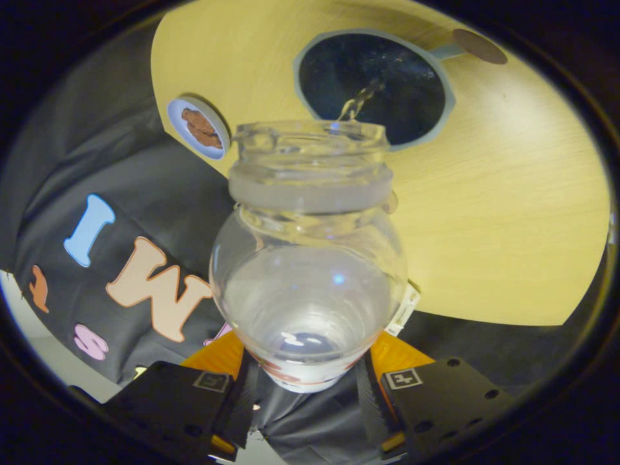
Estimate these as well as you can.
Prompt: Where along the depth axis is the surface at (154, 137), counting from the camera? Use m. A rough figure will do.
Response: 0.56m from the camera.

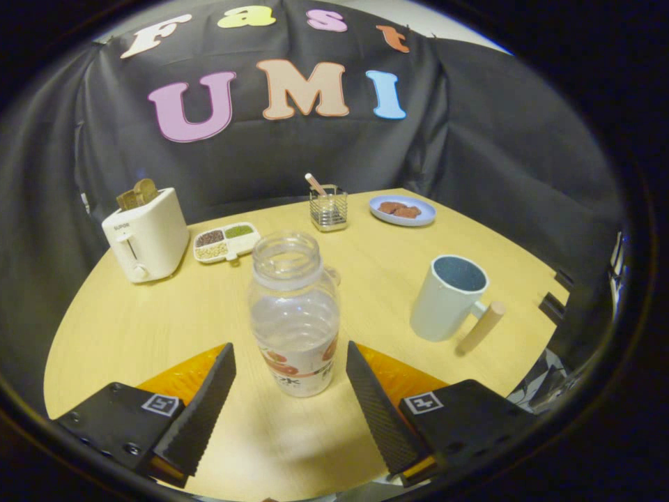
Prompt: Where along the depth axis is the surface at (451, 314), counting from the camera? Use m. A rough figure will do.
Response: 0.23m from the camera.

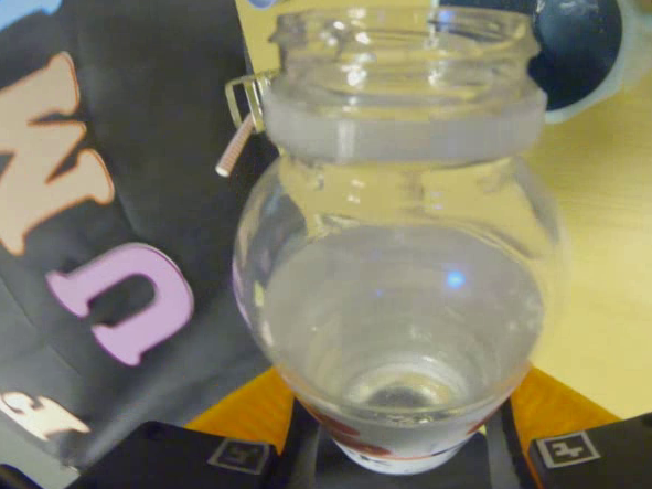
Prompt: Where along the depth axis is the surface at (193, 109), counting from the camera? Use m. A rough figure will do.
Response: 0.66m from the camera.

